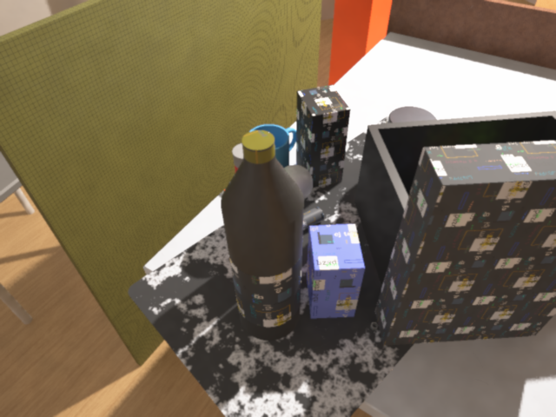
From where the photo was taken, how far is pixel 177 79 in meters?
0.917

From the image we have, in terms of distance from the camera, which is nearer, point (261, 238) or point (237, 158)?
point (261, 238)

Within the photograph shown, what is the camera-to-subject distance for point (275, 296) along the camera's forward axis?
491mm

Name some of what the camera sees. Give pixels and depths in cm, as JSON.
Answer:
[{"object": "box", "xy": [321, 134], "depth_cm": 69.3}]

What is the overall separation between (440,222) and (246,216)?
18.2cm

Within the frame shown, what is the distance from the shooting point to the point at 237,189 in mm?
399

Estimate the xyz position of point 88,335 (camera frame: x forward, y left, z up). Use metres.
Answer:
(1.331, 0.614, -0.412)

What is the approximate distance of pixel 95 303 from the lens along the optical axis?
1.412 m

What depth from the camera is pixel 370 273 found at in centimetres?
64.5

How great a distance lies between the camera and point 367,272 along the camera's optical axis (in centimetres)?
64.6

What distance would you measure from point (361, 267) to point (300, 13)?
0.994 metres

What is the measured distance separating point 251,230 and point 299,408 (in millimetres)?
255

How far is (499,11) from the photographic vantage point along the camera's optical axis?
1060 millimetres

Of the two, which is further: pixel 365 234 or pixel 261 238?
pixel 365 234

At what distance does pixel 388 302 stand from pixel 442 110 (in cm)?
60.1

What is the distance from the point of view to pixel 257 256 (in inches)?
16.99

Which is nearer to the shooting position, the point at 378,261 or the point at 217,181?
the point at 378,261

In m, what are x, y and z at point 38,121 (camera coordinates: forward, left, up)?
(0.683, 0.397, 0.145)
